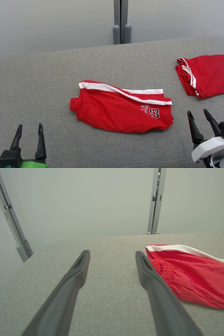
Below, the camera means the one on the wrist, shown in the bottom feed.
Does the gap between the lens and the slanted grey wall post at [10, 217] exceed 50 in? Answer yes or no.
no
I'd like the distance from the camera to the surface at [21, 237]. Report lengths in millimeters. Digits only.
850
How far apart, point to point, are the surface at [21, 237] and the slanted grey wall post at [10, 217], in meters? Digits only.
0.164
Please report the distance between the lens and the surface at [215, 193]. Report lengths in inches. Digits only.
30.0
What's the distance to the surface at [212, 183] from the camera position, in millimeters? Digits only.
731
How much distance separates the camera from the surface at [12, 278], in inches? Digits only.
13.0
